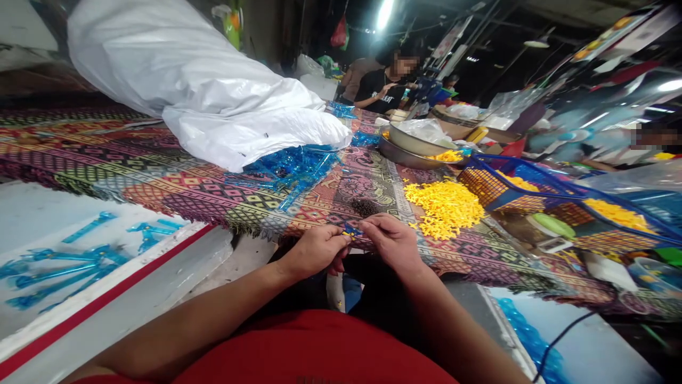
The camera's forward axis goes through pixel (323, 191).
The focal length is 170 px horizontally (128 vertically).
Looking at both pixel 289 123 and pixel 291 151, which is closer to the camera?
pixel 289 123

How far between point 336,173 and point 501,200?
49.9cm

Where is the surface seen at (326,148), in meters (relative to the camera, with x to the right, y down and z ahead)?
(0.011, -0.190, 0.563)

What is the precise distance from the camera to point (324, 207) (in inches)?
15.27

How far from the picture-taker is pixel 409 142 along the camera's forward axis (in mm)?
547

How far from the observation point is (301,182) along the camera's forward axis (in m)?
0.422

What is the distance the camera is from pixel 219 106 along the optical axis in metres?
0.363

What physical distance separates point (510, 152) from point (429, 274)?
827 mm

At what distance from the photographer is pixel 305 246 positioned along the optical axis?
224mm

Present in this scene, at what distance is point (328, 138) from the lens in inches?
19.49

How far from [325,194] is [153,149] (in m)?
0.451

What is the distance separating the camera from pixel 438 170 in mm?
712

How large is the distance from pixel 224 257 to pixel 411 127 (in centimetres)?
104.4

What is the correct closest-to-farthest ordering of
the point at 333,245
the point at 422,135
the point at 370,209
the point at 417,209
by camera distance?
the point at 333,245, the point at 370,209, the point at 417,209, the point at 422,135

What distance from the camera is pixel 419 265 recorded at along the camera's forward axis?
233 mm

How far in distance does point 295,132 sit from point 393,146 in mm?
373

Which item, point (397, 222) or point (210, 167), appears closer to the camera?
point (397, 222)

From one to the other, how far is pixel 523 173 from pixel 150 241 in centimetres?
130.0

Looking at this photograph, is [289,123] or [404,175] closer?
[289,123]

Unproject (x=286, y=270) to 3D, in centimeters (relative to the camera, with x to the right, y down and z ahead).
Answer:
(-4.5, 12.8, 20.5)

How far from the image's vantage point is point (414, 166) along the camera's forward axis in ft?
2.129

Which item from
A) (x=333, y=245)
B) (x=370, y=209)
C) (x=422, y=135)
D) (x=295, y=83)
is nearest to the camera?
(x=333, y=245)

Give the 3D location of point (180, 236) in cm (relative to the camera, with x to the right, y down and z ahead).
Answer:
(-32.8, 13.7, 38.6)
